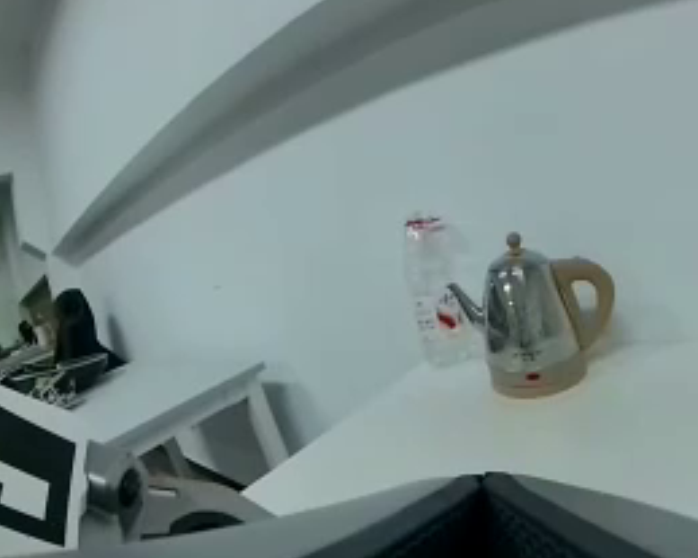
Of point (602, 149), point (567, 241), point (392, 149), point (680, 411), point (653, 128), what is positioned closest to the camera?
point (680, 411)

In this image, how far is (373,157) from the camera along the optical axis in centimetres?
84.5

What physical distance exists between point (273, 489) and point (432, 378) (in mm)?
337

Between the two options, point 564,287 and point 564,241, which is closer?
point 564,287

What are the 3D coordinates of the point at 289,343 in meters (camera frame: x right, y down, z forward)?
(-0.173, 0.184, 1.215)

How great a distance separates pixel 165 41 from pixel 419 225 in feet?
2.98

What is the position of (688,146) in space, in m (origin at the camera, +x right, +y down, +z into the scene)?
(0.478, -0.203, 0.437)

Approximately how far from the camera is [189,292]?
5.175 feet

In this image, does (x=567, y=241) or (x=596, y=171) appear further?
(x=567, y=241)

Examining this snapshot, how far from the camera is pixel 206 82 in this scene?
3.114ft

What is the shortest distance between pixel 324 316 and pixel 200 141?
0.69 metres

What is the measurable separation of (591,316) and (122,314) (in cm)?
235.4

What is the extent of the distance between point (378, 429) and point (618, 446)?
345 millimetres

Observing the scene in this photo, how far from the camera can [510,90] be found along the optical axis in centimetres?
61.1

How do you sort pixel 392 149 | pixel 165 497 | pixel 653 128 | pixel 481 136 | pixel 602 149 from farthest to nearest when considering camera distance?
pixel 392 149 > pixel 481 136 > pixel 602 149 > pixel 653 128 > pixel 165 497

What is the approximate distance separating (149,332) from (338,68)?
164.8 cm

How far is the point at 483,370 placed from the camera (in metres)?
0.68

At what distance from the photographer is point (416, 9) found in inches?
27.34

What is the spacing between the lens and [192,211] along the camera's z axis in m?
1.42

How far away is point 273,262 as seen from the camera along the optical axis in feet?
3.82

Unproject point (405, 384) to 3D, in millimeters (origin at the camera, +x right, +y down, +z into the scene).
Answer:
(97, 193, 734)

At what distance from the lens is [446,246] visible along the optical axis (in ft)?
2.54
